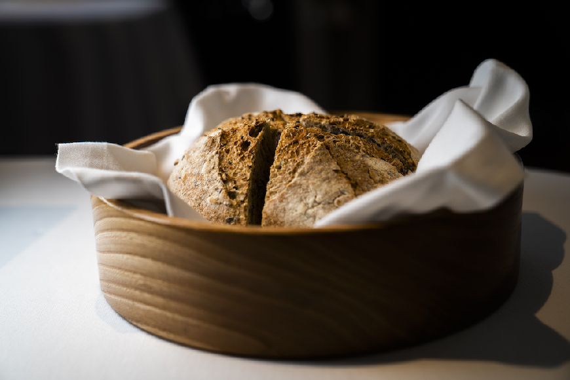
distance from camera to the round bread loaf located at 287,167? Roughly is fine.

about 44 cm

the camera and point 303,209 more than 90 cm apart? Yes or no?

no

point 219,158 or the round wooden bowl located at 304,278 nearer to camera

the round wooden bowl located at 304,278

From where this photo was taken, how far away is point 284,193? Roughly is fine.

about 43 cm

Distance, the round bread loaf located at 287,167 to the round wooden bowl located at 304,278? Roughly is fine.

about 8 cm

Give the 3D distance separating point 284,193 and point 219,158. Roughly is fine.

about 5 cm

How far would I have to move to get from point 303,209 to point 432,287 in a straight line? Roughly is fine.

about 8 cm

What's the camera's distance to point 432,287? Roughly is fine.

about 39 cm

